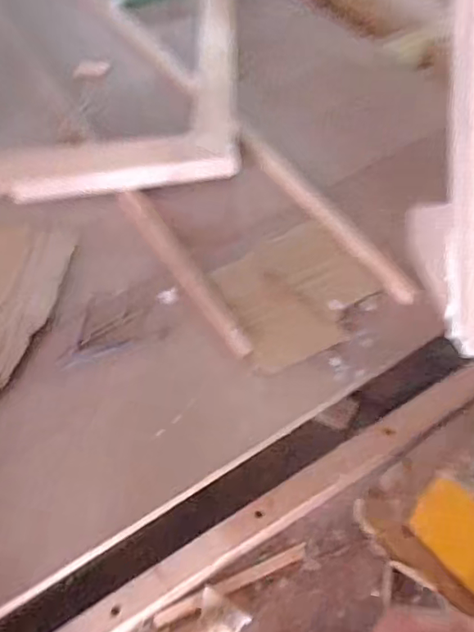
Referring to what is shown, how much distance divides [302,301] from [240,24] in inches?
23.00

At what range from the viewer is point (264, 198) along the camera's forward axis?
0.685 metres

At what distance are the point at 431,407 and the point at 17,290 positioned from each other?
1.582 ft

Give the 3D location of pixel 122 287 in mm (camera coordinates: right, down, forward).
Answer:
(-126, -31, 606)

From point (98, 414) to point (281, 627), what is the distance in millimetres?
281

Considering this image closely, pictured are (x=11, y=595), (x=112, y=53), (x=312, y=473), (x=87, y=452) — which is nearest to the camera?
(x=11, y=595)

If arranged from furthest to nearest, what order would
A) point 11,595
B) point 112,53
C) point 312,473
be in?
point 112,53 → point 312,473 → point 11,595

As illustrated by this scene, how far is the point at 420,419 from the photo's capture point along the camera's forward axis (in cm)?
60.5

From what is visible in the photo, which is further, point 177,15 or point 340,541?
point 177,15

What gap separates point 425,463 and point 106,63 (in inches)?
29.82

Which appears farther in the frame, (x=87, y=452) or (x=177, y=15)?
(x=177, y=15)

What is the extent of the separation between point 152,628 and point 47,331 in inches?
12.35

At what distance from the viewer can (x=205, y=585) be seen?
542 millimetres

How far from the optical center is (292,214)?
26.16 inches

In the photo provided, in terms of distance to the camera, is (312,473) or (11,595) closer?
(11,595)

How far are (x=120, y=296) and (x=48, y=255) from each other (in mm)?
116

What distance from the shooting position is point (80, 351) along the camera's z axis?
1.829ft

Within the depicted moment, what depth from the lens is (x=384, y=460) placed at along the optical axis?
58.5 centimetres

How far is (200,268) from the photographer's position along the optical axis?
62.3cm

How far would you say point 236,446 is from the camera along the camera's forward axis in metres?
0.499

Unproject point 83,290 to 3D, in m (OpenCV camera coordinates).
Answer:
(-0.169, -0.028, 0.607)

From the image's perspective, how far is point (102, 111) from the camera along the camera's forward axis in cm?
80.2

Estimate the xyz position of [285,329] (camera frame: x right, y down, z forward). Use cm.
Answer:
(5.1, 1.4, 57.8)
